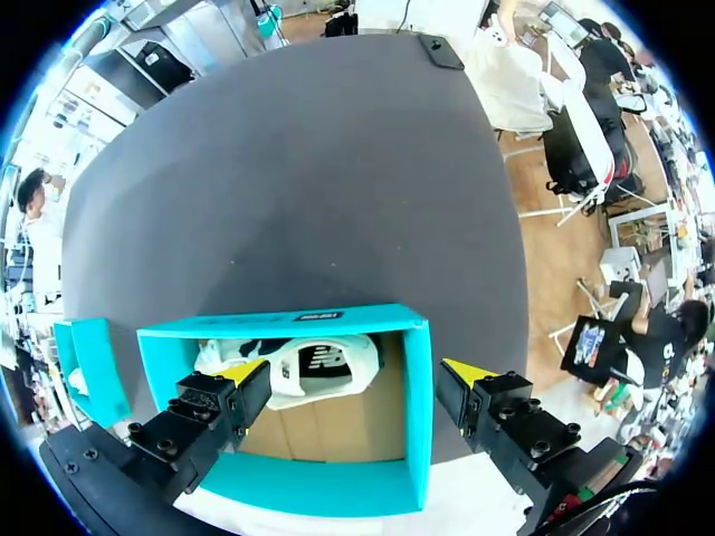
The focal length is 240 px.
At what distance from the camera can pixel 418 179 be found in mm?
346

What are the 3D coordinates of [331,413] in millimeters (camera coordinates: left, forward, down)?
(39, 335, 228)

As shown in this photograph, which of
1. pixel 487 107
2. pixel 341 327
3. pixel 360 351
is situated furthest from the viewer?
pixel 487 107

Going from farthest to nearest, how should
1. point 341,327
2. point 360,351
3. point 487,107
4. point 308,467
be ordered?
point 487,107 > point 308,467 > point 360,351 > point 341,327

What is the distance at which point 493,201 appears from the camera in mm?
340

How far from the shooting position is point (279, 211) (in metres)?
0.353

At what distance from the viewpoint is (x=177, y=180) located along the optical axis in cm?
36.5

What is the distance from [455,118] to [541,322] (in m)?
1.322

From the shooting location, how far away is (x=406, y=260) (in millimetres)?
343

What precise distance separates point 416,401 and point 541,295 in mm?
1331

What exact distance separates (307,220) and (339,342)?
0.193m

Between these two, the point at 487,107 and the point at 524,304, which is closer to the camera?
the point at 524,304

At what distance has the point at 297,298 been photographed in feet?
1.141

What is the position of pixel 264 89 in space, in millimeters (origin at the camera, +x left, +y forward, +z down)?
(194, 363, -392)

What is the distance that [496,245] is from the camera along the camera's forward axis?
0.338 meters

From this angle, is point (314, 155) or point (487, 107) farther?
point (487, 107)

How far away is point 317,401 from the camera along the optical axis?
0.336m

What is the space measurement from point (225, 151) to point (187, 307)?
1.003ft

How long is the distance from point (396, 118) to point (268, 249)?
315mm

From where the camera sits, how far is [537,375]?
1.068m

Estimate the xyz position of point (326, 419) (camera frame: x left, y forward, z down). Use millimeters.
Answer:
(47, 335, 240)

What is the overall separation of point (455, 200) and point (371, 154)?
0.505 ft
